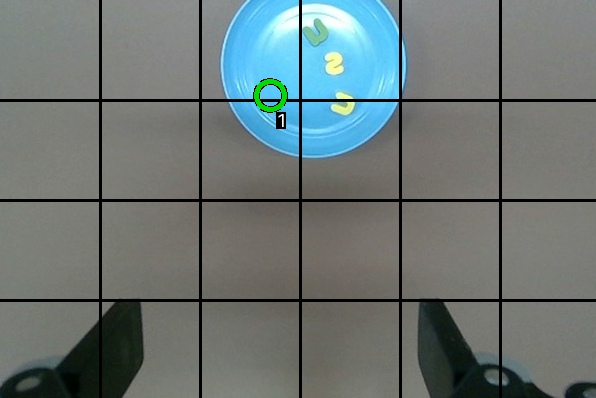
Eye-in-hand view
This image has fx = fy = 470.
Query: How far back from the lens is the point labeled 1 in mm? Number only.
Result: 523
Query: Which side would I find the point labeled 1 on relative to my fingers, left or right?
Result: left
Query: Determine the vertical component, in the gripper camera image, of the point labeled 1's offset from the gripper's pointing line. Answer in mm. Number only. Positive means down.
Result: -71
